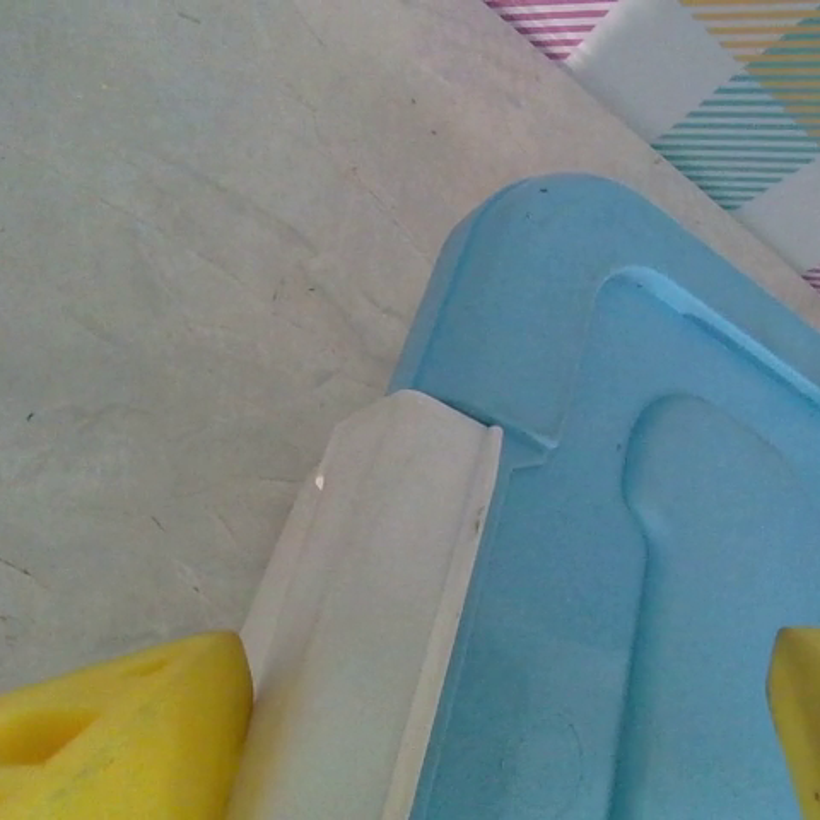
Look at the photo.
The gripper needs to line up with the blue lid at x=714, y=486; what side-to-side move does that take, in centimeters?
4.9 centimeters right.

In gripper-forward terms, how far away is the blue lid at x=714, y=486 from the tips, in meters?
Something like 0.066 meters.

